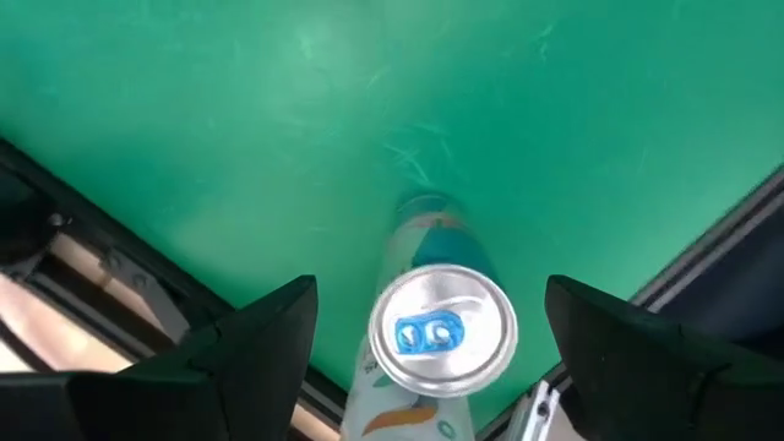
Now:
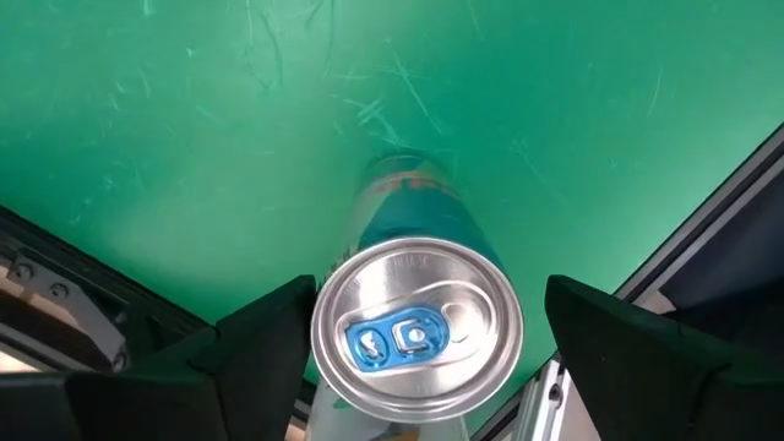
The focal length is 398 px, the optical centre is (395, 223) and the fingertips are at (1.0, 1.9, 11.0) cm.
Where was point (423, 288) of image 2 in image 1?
[450, 299]
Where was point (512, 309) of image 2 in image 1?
[510, 320]
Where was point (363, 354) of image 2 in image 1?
[403, 342]
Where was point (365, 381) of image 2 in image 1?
[401, 362]
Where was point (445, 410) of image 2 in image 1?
[458, 389]
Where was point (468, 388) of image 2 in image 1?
[476, 374]
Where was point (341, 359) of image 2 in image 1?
[384, 344]
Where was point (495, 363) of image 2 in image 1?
[496, 356]
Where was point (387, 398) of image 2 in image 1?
[412, 376]
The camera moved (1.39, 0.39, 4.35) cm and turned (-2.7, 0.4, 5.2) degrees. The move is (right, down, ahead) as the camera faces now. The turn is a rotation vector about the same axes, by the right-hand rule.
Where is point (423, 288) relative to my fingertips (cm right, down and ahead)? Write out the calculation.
In image 1: (450, 299)
Lens distortion: small
With the camera's turn undone = (450, 299) rotated by (2.7, -0.4, -5.2) degrees = (453, 275)
Shift in x = 453 - 423 = 30 px
Pixels from centre = 453 - 395 = 58 px
Depth = (focal length * move right - pixels from centre * move ahead) / shift = (398 * 1.39 - 58 * 4.35) / 30 = (553.22 - 252.3) / 30 = 300.92 / 30 = 10.0 cm
Right of the camera = (x - centre x) * depth / focal length = (423 - 395) * 10.0 / 398 = 0.7 cm
Down from the camera = (y - centre y) * depth / focal length = (288 - 223) * 10.0 / 398 = 1.6 cm
From the fingertips = (right, down, depth) - fingertips = (0.7, 1.6, 10.0) - (1.0, 1.9, 11.0) = (-0.3, -0.3, -1.0) cm
If I closed now, would that point be between the fingertips? yes
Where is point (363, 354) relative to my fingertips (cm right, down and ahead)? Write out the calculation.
In image 1: (403, 342)
Lens distortion: small
With the camera's turn undone = (403, 342) rotated by (2.7, -0.4, -5.2) degrees = (410, 321)
Shift in x = 410 - 363 = 47 px
Pixels from centre = 410 - 395 = 15 px
Depth = (focal length * move right - pixels from centre * move ahead) / shift = (398 * 1.39 - 15 * 4.35) / 47 = (553.22 - 65.25) / 47 = 487.97 / 47 = 10.4 cm
Right of the camera = (x - centre x) * depth / focal length = (363 - 395) * 10.4 / 398 = -0.8 cm
Down from the camera = (y - centre y) * depth / focal length = (354 - 223) * 10.4 / 398 = 3.4 cm
From the fingertips = (right, down, depth) - fingertips = (-0.8, 3.4, 10.4) - (1.0, 1.9, 11.0) = (-1.8, 1.5, -0.6) cm
If I closed now, would that point be between the fingertips? maybe
